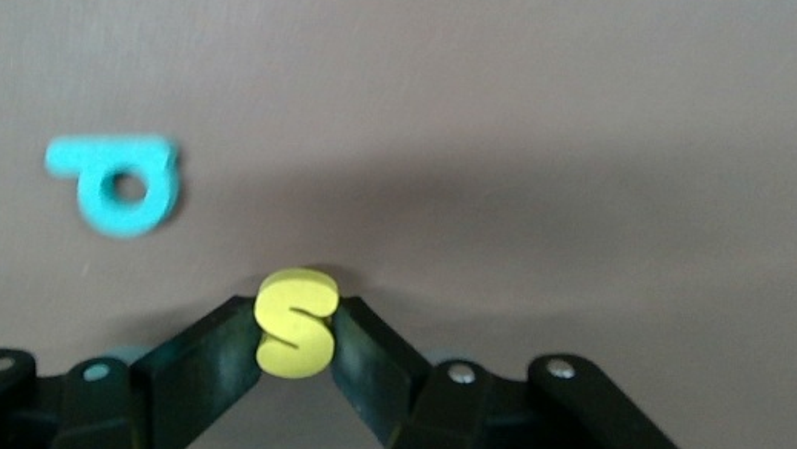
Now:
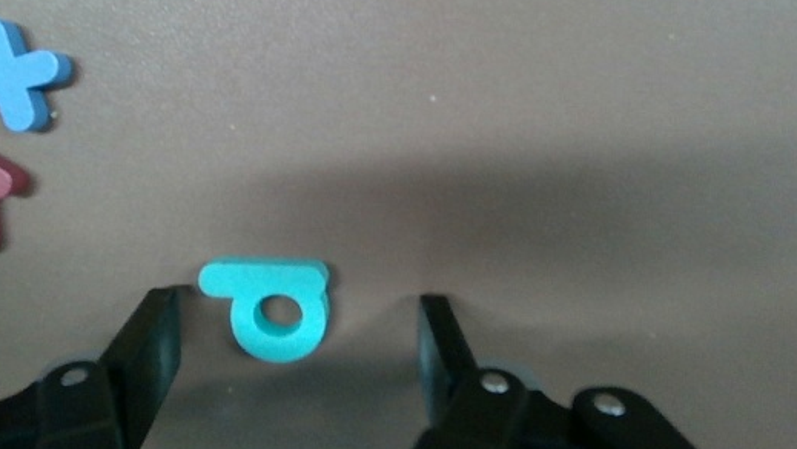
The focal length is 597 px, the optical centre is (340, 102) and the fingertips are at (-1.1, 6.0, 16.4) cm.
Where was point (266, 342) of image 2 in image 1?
[109, 215]
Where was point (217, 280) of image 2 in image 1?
[64, 156]
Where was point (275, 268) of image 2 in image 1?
[123, 142]
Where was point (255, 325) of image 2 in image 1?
[100, 199]
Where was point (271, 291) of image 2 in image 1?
[116, 163]
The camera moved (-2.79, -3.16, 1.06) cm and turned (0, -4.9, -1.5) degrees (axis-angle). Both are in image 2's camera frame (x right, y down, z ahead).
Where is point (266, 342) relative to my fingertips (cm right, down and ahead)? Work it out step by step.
Match in image 1: (109, 215)
Lens distortion: small
Without the rotation = (109, 215) rotated by (0, 4.9, 1.5) degrees = (163, 206)
Parallax in y = 206 − 342 = -136 px
Pixels from centre = 206 − 102 = 104 px
Depth = (focal length × move down − pixels from centre × move ahead) / parallax = (597 × (-3.16) − 104 × 1.06) / (-136) = (-1886.52 − 110.24) / (-136) = -1996.76 / (-136) = 14.7 cm
Right of the camera = (x − centre x) × depth / focal length = (266 − 340) × 14.7 / 597 = -1.8 cm
Down from the camera = (y − centre y) × depth / focal length = (342 − 102) × 14.7 / 597 = 5.9 cm
From the fingertips = (right, down, depth) − fingertips = (-1.8, 5.9, 14.7) − (-1.1, 6.0, 16.4) = (-0.7, -0.1, -1.7) cm
If I closed now, would that point be between the fingertips? yes
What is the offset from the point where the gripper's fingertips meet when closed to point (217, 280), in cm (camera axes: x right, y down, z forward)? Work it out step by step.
Match in image 1: (64, 156)
Lens distortion: small
Without the rotation = (64, 156) rotated by (0, 4.9, 1.5) degrees = (122, 148)
Parallax in y = 148 − 280 = -132 px
Pixels from centre = 148 − 102 = 46 px
Depth = (focal length × move down − pixels from centre × move ahead) / parallax = (597 × (-3.16) − 46 × 1.06) / (-132) = (-1886.52 − 48.76) / (-132) = -1935.28 / (-132) = 14.7 cm
Right of the camera = (x − centre x) × depth / focal length = (217 − 340) × 14.7 / 597 = -3.0 cm
Down from the camera = (y − centre y) × depth / focal length = (280 − 102) × 14.7 / 597 = 4.4 cm
From the fingertips = (right, down, depth) − fingertips = (-3.0, 4.4, 14.7) − (-1.1, 6.0, 16.4) = (-1.9, -1.6, -1.7) cm
If I closed now, would that point be between the fingertips? maybe
